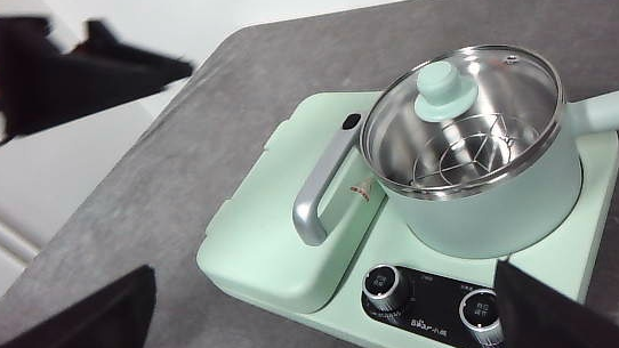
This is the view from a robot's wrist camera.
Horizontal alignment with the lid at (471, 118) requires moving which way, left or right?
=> Right
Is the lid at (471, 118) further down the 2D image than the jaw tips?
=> No
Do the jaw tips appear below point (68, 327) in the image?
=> No
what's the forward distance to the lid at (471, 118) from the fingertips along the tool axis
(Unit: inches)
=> About 10.8 inches
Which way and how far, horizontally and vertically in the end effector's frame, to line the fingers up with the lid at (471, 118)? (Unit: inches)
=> Right 4.4 inches; down 1.7 inches
